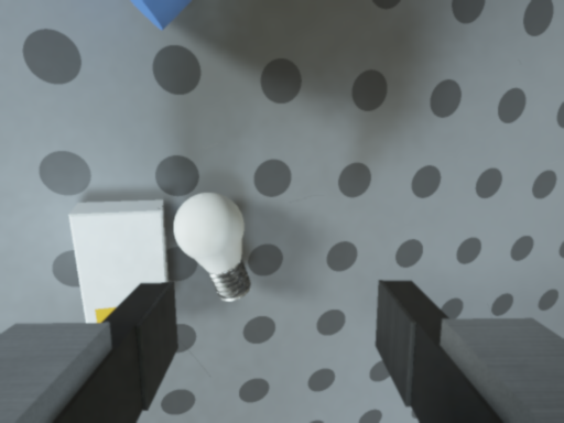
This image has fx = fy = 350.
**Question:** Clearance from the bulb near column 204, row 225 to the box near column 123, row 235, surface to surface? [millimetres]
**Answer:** 4 millimeters

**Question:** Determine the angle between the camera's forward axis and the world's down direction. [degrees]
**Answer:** 26 deg

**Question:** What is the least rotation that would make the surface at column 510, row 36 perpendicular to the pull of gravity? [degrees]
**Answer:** 0 deg

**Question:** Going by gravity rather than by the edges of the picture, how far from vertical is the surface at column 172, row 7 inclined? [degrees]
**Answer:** 13 deg

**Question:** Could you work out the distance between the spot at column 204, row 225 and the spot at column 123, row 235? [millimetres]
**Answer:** 35 millimeters

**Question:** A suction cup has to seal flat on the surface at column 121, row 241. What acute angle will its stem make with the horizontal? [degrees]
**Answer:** 90 deg

